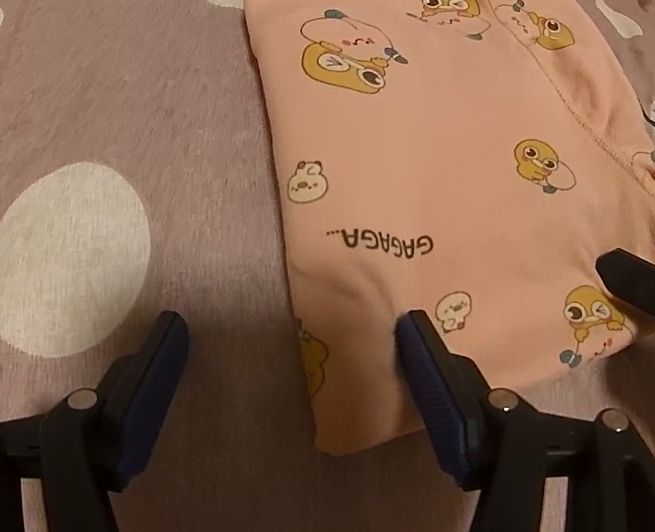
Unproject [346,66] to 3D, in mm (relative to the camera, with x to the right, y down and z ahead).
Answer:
(8, -73, 138)

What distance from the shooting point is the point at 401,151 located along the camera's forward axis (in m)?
0.13

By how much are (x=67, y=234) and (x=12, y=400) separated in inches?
2.36

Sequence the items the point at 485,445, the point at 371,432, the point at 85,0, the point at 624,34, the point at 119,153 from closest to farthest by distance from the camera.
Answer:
the point at 485,445
the point at 371,432
the point at 119,153
the point at 85,0
the point at 624,34

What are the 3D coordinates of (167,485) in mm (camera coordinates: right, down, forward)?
(-43, 63, 96)

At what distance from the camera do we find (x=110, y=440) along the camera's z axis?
67mm

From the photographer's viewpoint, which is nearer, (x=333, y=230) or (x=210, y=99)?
(x=333, y=230)

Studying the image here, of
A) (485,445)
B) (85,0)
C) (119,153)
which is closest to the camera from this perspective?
(485,445)

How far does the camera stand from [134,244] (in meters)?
0.12

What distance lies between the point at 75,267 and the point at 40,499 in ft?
0.26

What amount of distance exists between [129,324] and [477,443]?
9.9 cm

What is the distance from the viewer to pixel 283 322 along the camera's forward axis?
12.1 centimetres

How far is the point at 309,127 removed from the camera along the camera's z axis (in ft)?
0.41

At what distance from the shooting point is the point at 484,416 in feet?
0.25

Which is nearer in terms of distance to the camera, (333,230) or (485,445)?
(485,445)

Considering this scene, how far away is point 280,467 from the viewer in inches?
4.11

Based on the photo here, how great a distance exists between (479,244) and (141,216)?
0.11m

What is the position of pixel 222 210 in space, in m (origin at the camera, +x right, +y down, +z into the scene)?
(-0.035, -0.018, 0.132)

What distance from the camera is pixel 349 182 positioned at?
12.0 cm

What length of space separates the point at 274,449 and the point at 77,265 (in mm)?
84

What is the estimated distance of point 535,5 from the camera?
173mm

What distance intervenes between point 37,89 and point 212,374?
14.9cm
